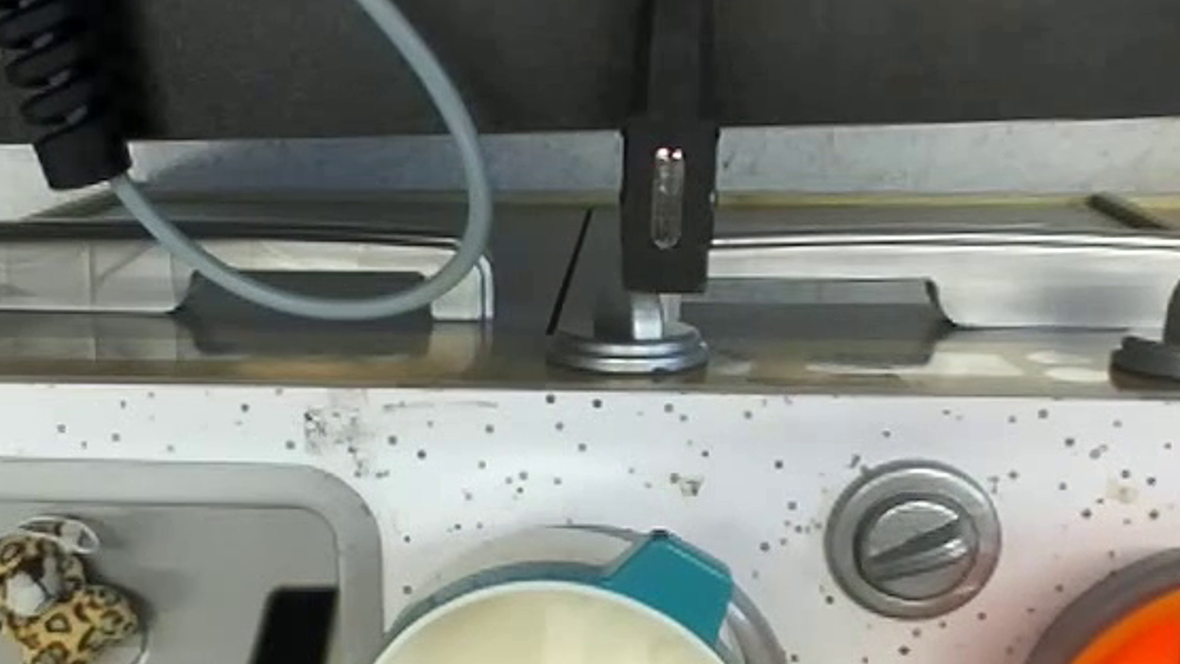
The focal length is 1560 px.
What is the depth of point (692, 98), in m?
0.306
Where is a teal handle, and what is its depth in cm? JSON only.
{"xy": [667, 575], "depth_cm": 45.7}
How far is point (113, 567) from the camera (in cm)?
63.1
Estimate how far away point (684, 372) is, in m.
0.517
